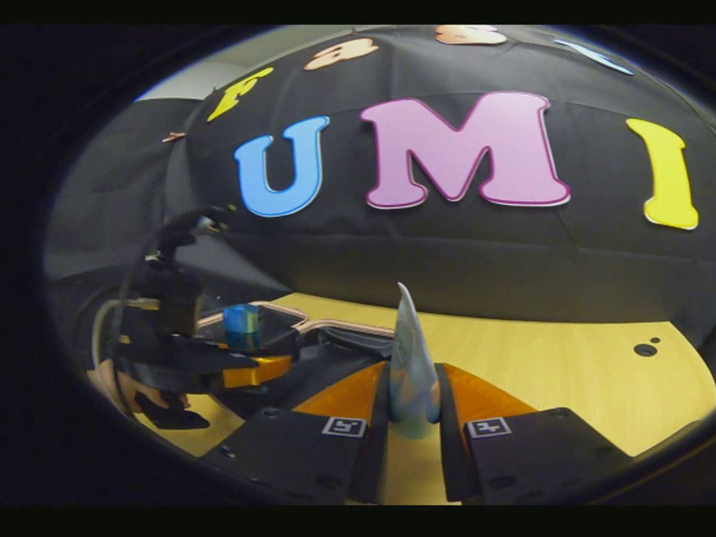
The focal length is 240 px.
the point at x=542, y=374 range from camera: 0.235m
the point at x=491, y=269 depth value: 0.401m
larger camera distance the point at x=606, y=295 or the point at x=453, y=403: The point at x=606, y=295
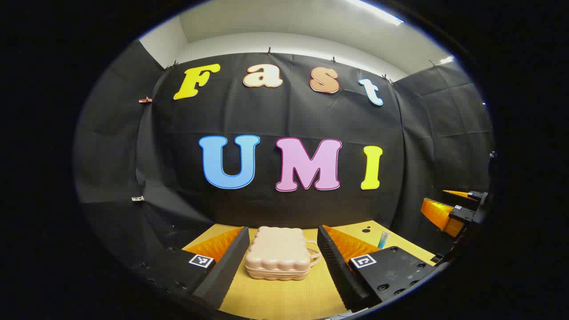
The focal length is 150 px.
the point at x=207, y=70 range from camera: 0.693m
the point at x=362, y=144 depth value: 0.781m
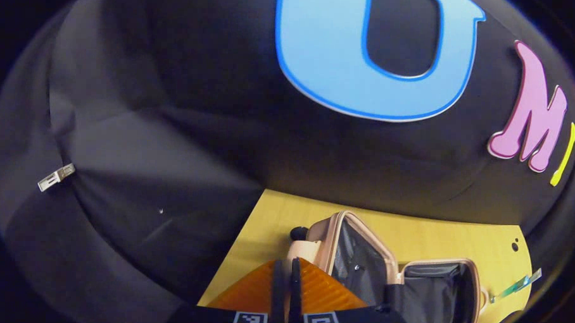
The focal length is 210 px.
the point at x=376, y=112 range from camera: 0.255m
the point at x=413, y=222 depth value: 0.503m
